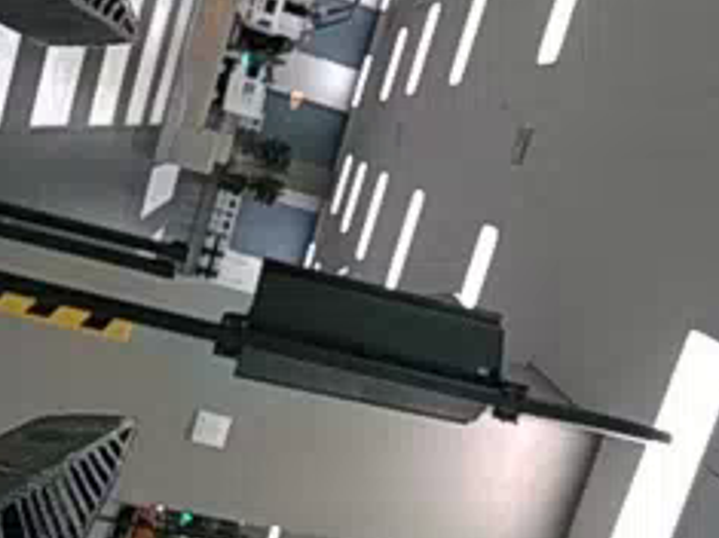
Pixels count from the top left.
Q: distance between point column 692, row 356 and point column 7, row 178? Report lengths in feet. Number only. 9.1
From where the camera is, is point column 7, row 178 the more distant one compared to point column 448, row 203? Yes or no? no
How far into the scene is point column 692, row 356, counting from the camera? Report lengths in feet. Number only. 7.4
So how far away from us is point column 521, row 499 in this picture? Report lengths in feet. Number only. 8.6
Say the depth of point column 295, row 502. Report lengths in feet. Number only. 8.2
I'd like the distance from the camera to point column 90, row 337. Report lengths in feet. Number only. 7.5
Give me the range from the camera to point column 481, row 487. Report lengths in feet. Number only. 8.5
